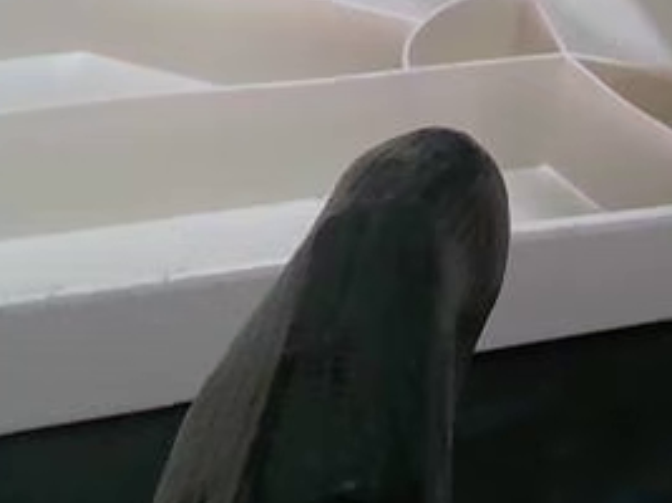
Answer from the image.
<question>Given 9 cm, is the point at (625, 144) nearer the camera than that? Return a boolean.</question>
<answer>False</answer>
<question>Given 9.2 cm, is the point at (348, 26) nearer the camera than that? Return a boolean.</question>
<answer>False</answer>
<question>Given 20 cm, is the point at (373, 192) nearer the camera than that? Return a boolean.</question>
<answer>True</answer>
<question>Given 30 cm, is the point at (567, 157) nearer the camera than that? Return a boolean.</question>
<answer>True</answer>
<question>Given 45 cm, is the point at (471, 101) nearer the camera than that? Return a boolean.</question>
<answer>True</answer>
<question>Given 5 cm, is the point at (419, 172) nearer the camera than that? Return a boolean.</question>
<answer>False</answer>
